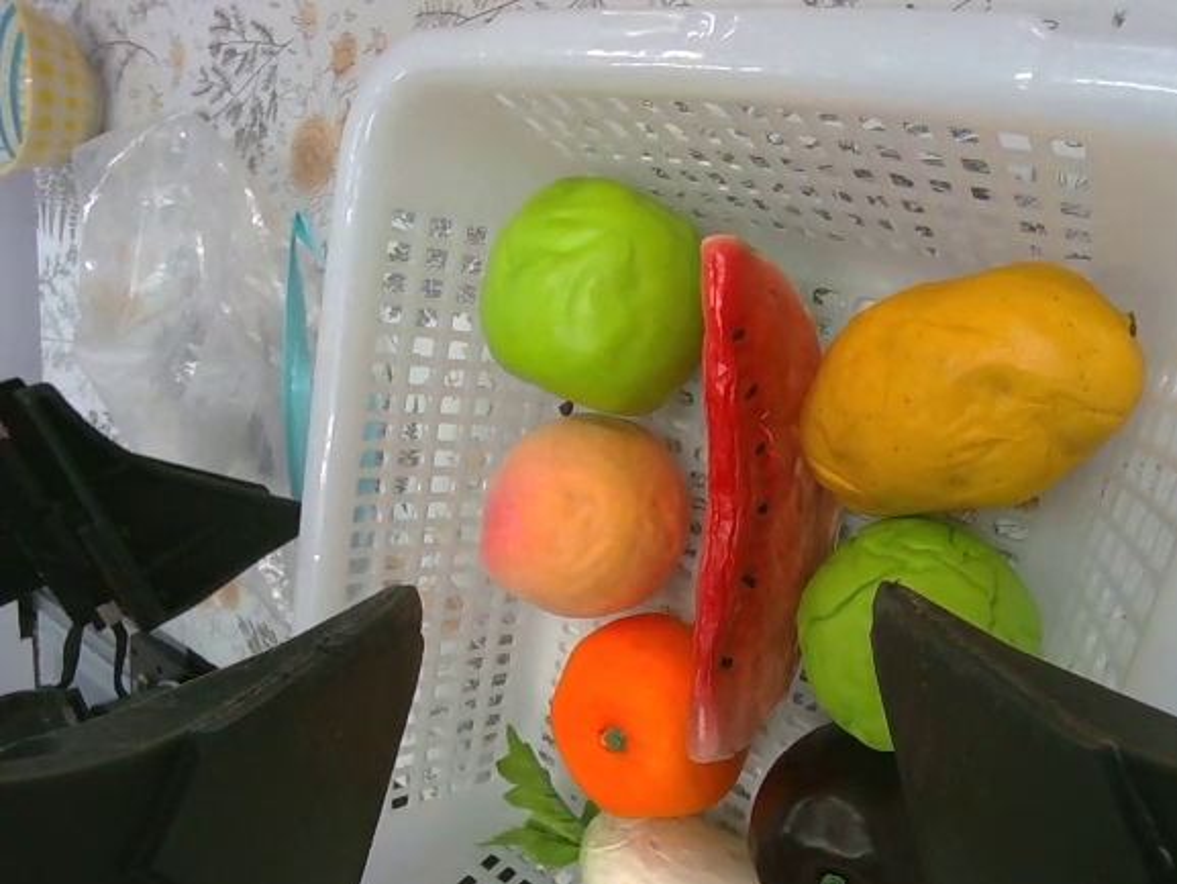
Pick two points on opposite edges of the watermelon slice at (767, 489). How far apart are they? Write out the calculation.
Actual size ≈ 13.8 cm
Opposite edges: (761, 723), (773, 264)
Apparent size = √((773 − 761)² + (723 − 264)²) = 459 px
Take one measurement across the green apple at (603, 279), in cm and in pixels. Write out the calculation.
Actual size ≈ 6.7 cm
Opposite edges: (564, 397), (633, 189)
Apparent size = √((633 − 564)² + (397 − 189)²) = 219 px
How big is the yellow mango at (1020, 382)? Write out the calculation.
Actual size ≈ 8.6 cm
Opposite edges: (802, 430), (1144, 356)
Apparent size = √((1144 − 802)² + (430 − 356)²) = 350 px
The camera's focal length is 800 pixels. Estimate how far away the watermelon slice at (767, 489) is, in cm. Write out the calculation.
Distance from the camera = focal length × actual size / apparent size = 800 × 13.8 / 459 = 24.1 cm
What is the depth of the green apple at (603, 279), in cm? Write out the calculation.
Distance from the camera = focal length × actual size / apparent size = 800 × 6.7 / 219 = 24.5 cm
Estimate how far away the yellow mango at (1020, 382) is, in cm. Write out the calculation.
Distance from the camera = focal length × actual size / apparent size = 800 × 8.6 / 350 = 19.7 cm
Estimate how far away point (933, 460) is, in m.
0.205
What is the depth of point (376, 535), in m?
0.298
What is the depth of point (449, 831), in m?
0.360
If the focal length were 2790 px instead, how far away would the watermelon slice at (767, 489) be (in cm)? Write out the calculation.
Distance from the camera = focal length × actual size / apparent size = 2790 × 13.8 / 459 = 83.9 cm
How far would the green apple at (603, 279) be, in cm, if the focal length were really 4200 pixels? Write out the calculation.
Distance from the camera = focal length × actual size / apparent size = 4200 × 6.7 / 219 = 128.5 cm
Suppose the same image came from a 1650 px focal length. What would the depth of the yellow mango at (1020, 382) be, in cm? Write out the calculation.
Distance from the camera = focal length × actual size / apparent size = 1650 × 8.6 / 350 = 40.5 cm
